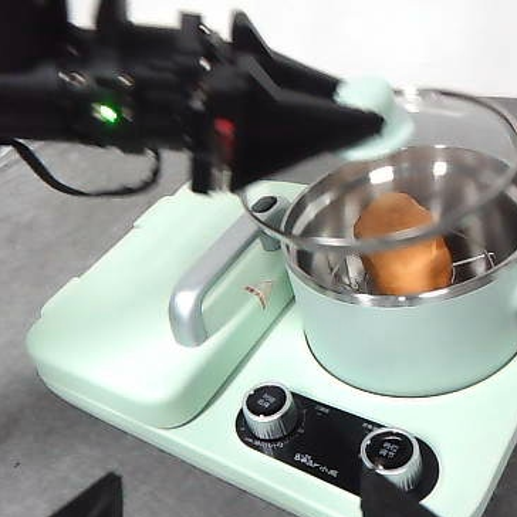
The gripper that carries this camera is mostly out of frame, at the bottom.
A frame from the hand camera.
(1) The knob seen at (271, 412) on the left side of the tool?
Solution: no
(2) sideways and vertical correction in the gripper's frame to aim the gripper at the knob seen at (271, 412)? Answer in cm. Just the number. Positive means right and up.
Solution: 2.1, -11.4
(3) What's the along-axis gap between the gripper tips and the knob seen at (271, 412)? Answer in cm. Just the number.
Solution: 24.9
